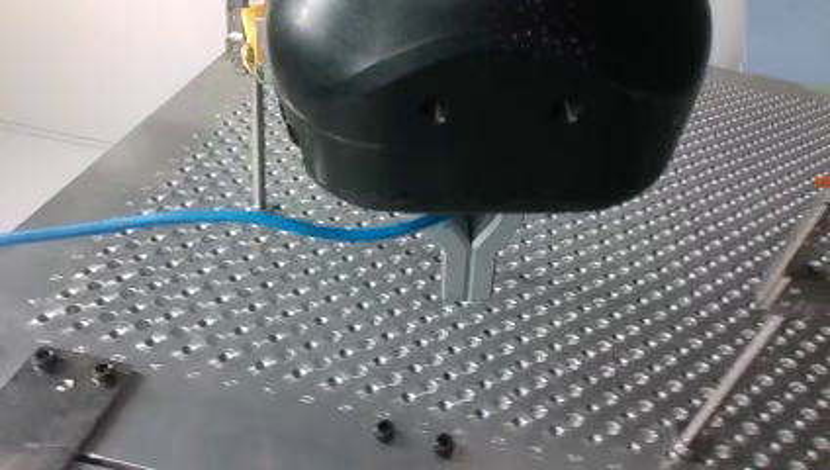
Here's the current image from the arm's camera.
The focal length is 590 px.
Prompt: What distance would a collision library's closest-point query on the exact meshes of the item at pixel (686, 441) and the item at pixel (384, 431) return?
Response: 15.0 cm

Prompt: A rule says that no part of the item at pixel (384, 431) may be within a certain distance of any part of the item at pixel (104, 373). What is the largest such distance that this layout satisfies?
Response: 13.1 cm

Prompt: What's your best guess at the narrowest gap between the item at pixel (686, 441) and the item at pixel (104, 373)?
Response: 29.0 cm

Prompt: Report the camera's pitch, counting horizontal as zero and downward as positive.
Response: 37°

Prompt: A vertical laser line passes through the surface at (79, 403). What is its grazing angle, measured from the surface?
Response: 88°

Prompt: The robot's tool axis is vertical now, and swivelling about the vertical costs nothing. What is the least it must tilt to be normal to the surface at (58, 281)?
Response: 0°

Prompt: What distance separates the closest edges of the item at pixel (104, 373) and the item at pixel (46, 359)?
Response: 1.9 cm

